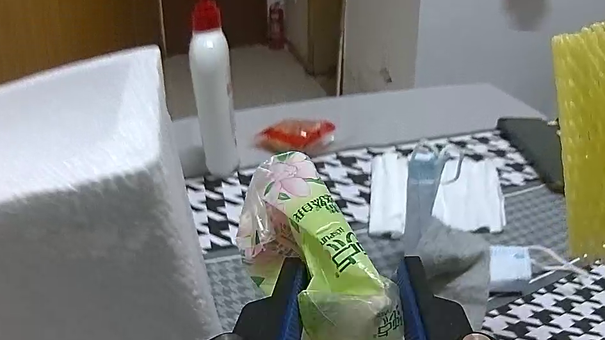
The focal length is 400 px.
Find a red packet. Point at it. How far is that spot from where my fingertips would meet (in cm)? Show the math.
Where the fingertips would meet: pixel (349, 269), depth ~ 13.1 cm
Red packet: pixel (297, 134), depth ~ 42.8 cm
Ahead = object depth - fingertip depth = 42.8 - 13.1 = 29.7 cm
Right of the fingertips ~ -5.8 cm
Down from the fingertips ~ -7.0 cm
Total distance = sqrt(ahead**2 + right**2 + down**2) = sqrt(29.7**2 + (-5.8)**2 + (-7.0)**2) = 31.1 cm
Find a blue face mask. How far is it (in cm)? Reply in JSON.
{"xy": [510, 262], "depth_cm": 27.0}
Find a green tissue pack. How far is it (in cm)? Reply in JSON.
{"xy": [328, 252], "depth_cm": 10.9}
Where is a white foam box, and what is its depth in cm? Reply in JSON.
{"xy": [27, 214], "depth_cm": 8.9}
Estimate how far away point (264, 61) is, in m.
3.301
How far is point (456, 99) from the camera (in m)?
0.592
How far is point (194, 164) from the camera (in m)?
0.409
